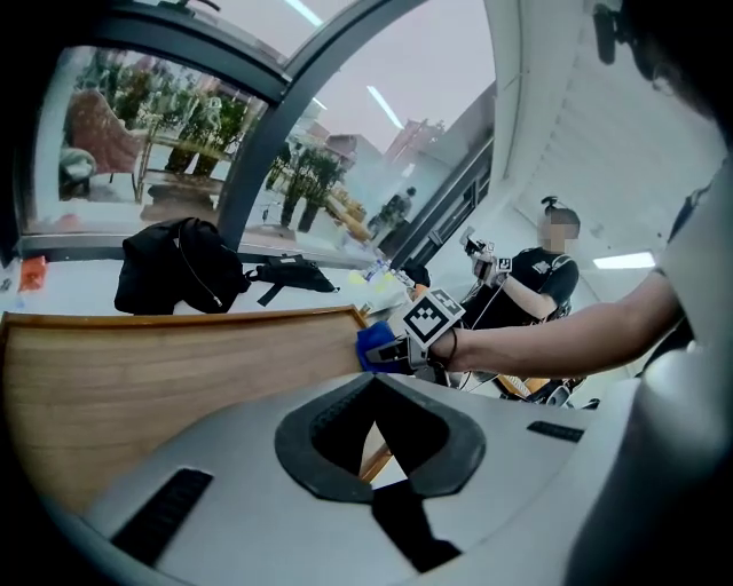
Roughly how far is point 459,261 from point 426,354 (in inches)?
98.41

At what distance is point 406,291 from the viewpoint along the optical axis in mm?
1741

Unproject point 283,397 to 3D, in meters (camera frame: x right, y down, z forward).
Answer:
(-0.041, 0.052, 0.070)

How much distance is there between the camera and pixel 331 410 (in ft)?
0.219

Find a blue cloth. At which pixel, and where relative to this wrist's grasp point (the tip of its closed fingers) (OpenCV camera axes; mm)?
[373,346], offset (1, 57, 221)

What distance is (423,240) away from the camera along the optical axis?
71.75 inches

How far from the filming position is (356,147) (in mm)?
716

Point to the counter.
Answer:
(58, 292)

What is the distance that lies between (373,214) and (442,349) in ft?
3.909

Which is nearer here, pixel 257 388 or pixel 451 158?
pixel 257 388

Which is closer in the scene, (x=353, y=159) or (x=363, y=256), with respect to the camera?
(x=353, y=159)

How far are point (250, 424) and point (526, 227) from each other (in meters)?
3.448

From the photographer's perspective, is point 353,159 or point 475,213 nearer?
point 353,159

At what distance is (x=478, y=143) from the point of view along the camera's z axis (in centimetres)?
128.6

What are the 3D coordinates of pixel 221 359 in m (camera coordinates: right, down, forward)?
(-0.190, 0.090, 0.174)

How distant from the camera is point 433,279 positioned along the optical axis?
2.528 meters

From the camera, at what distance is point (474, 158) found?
4.409 ft

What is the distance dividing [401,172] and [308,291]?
1.008m

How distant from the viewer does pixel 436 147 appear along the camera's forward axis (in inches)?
41.41
